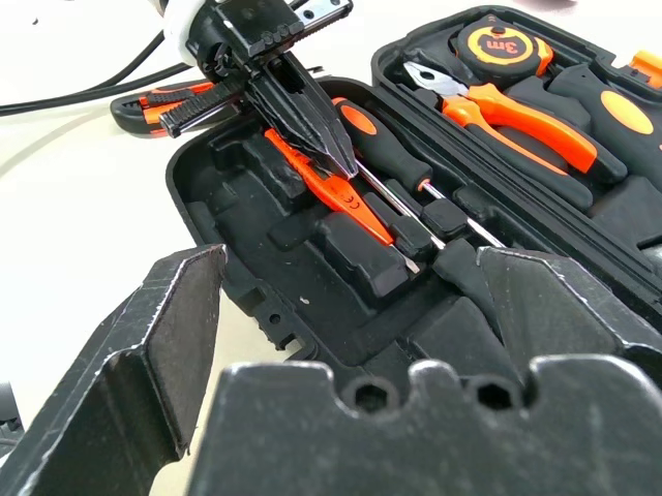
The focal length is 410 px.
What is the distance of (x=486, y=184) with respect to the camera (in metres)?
0.214

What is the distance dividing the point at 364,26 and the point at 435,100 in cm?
12.9

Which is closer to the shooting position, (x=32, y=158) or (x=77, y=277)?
(x=77, y=277)

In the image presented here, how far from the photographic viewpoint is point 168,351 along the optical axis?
0.065 m

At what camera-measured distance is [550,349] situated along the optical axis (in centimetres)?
7.2

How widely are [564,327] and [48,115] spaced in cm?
33.9

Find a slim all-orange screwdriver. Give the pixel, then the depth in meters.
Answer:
[329, 186], 0.221 meters

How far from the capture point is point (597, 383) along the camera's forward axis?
0.048m

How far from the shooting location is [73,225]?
0.763 feet

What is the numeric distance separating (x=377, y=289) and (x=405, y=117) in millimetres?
110

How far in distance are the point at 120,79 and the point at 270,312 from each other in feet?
0.784

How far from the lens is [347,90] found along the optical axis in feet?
0.854

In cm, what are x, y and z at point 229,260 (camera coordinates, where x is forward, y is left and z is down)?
(19.5, 4.6, 0.7)

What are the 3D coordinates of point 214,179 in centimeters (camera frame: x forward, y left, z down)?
(23.8, 6.5, -3.9)

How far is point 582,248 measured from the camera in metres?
0.189

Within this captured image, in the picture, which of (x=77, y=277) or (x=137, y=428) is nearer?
(x=137, y=428)

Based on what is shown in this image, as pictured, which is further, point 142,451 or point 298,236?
point 298,236

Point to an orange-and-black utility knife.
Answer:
(155, 107)

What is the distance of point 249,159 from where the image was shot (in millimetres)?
238
